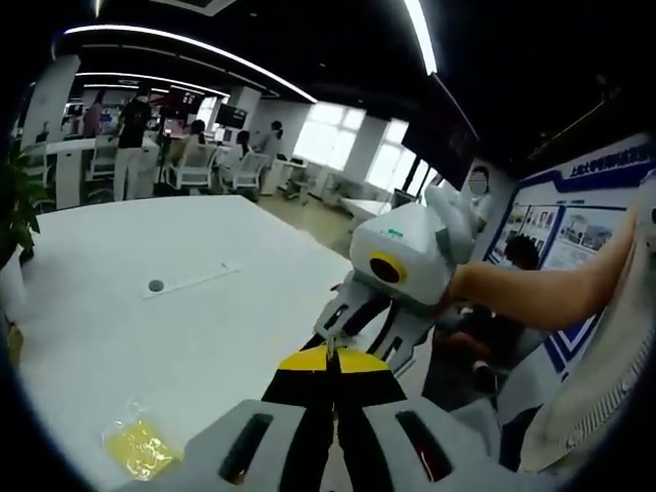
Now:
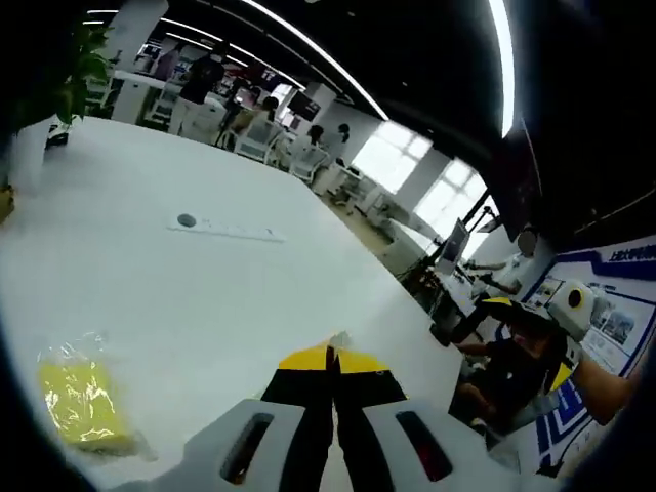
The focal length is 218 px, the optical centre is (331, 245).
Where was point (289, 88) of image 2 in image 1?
[214, 100]
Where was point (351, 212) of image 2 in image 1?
[306, 201]
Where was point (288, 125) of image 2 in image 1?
[221, 139]
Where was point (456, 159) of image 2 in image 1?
[393, 120]
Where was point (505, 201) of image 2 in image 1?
[439, 158]
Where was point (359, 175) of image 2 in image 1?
[303, 164]
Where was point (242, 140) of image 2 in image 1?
[182, 171]
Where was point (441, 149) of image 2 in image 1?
[375, 114]
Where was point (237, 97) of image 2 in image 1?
[165, 130]
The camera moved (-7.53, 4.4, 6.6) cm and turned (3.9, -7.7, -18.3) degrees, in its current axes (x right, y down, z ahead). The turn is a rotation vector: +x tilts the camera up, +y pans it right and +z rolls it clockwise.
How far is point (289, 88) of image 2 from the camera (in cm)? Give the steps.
Same point in image 1: (214, 100)
Lens distortion: too large to triangulate
Depth by eye ≈ 542.9 cm
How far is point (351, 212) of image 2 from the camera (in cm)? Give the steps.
Same point in image 1: (306, 201)
Lens distortion: small
Without the rotation = (306, 201) rotated by (-3.9, 7.7, 18.3) degrees = (348, 215)
Parallax in x = 348 − 351 = -3 px, too small to triangulate
Depth by eye ≈ 488.3 cm
